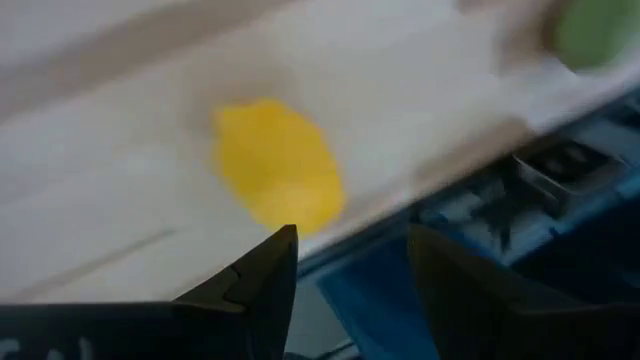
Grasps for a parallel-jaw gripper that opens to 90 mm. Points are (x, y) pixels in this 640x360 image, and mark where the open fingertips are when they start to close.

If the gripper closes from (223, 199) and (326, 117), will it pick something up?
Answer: Yes

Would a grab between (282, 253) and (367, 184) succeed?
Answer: No

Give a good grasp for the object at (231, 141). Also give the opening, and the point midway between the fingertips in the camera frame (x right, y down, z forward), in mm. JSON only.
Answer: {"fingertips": [[215, 192], [324, 114]], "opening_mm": 61, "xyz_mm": [-24, -14, 146]}

